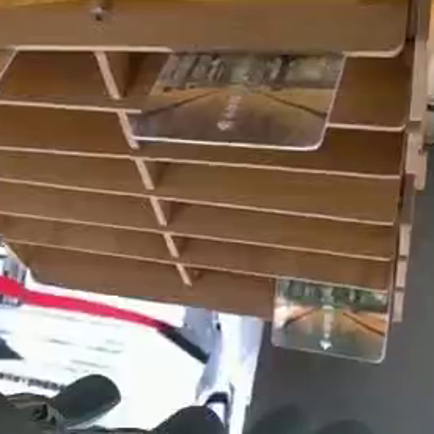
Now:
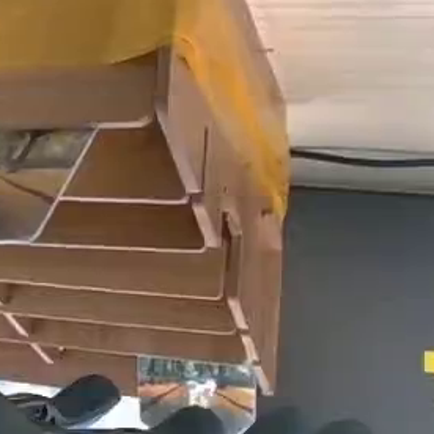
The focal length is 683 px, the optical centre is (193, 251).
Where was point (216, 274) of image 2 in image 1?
[392, 201]
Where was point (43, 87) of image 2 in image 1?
[297, 17]
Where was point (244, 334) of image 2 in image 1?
[401, 260]
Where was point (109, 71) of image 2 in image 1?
[363, 6]
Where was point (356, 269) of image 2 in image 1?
out of view
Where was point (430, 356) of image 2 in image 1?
out of view
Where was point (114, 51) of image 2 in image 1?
out of view
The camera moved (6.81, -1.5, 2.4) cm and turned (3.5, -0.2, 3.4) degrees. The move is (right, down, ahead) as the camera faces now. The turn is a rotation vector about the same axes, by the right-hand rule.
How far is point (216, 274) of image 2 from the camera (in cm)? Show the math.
In image 1: (392, 201)
Lens distortion: small
With the camera's turn undone = (392, 201) rotated by (-3.5, 0.2, -3.4) degrees = (392, 231)
Disparity in x = 392 − 216 = 176 px
Pixels from centre = 392 − 193 = 199 px
Depth = (focal length × move right − pixels from centre × move ahead) / disparity = (683 × 6.81 − 199 × 2.4) / 176 = (4651.23 − 477.6) / 176 = 4173.63 / 176 = 23.7 cm
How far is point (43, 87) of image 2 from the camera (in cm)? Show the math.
In image 1: (297, 17)
Lens distortion: small
With the camera's turn undone = (297, 17) rotated by (-3.5, 0.2, -3.4) degrees = (285, 57)
Disparity in x = 285 − 43 = 242 px
Pixels from centre = 285 − 193 = 92 px
Depth = (focal length × move right − pixels from centre × move ahead) / disparity = (683 × 6.81 − 92 × 2.4) / 242 = (4651.23 − 220.8) / 242 = 4430.43 / 242 = 18.3 cm
